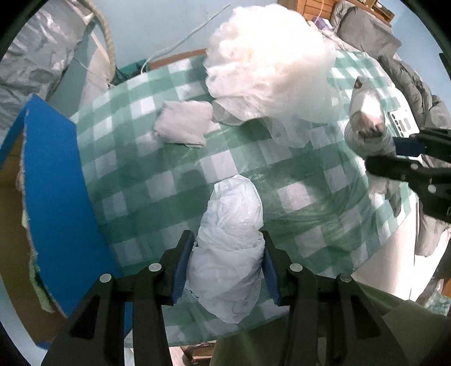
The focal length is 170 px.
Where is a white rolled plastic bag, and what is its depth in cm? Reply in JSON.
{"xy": [230, 239], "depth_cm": 8.7}
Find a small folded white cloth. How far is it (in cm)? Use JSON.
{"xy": [185, 122], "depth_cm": 15.4}
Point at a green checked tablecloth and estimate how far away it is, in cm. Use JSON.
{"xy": [168, 180], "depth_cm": 18.6}
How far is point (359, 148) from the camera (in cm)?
9.2
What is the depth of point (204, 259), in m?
0.086
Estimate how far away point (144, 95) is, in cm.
20.2
